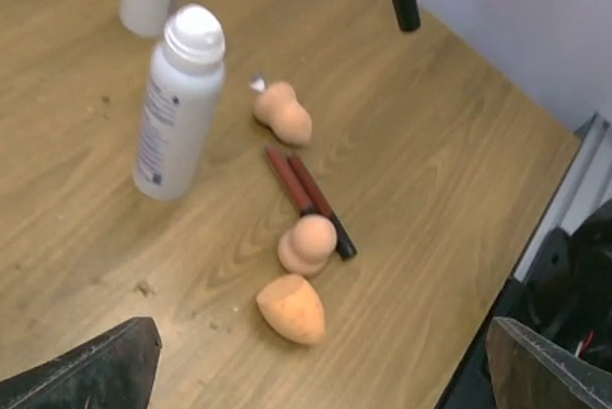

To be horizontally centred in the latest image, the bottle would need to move right.
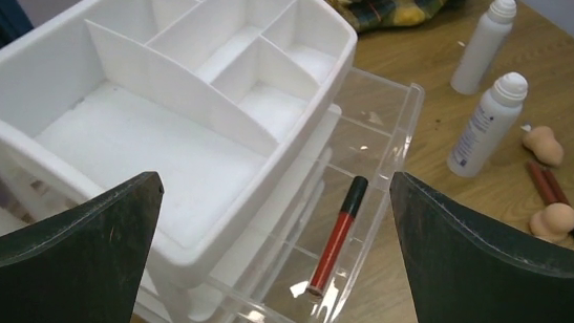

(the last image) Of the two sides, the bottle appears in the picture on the right.
